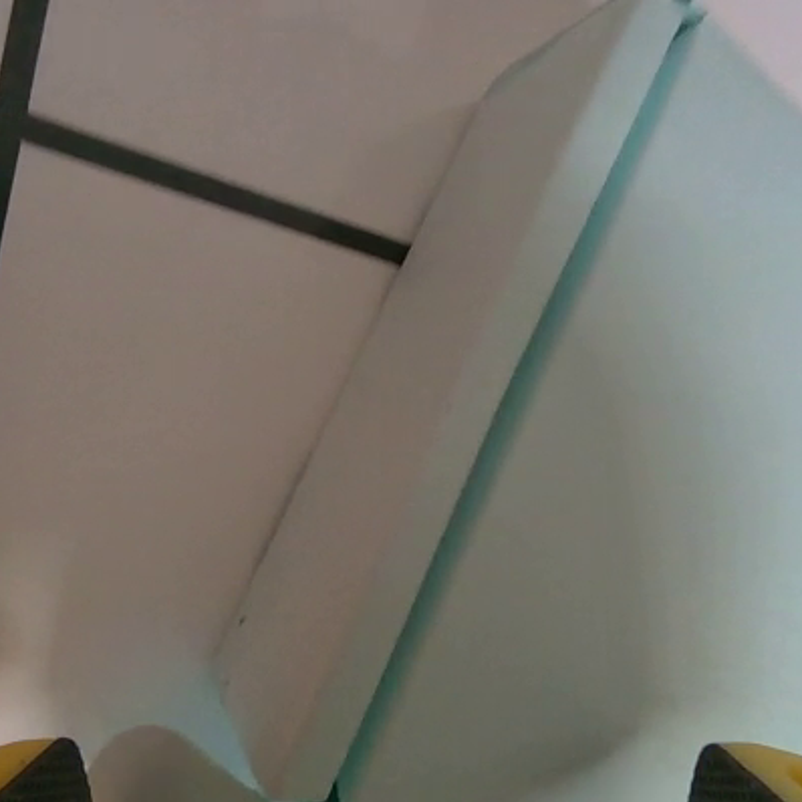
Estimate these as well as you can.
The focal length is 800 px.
(1) For the part of the box at pixel (704, 504) to be deleted by the crop, which half of the frame should be trimmed off, left or right?
Solution: right
(2) Of the two upright gridlines in a rule-of-thirds overlay, which one, left or right, is more distant from the box at pixel (704, 504)?
Solution: left
